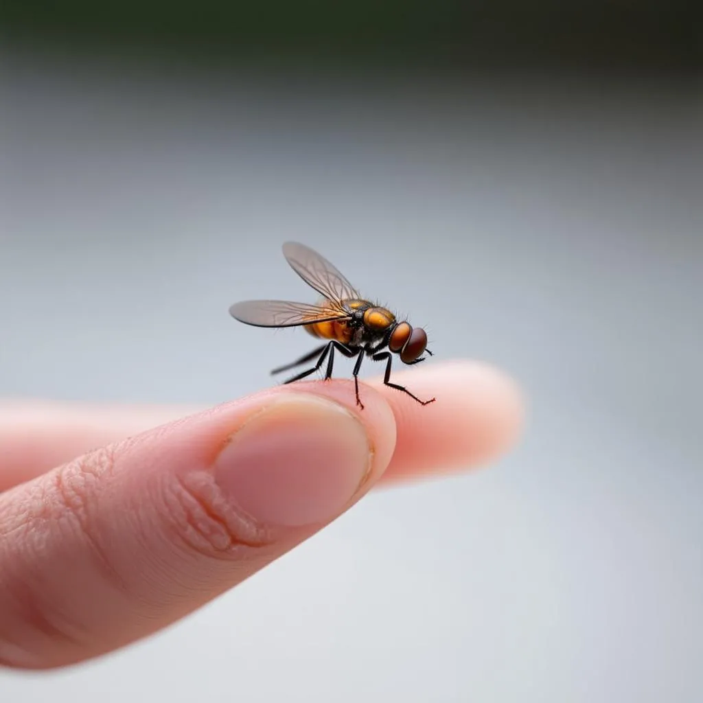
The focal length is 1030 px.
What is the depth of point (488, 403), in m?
0.082
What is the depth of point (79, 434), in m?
0.084
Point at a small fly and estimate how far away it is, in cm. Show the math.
Position in the image: (338, 322)
Opposite edges: (235, 303), (434, 399)
Size in pixels = sqrt((434 - 235)^2 + (399 - 303)^2) = 221 px
Real size ≈ 1.5 cm
Depth = focal length * real size / size in pixels = 1030 * 1.5 / 221 = 7.0 cm
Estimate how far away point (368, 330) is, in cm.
6.9
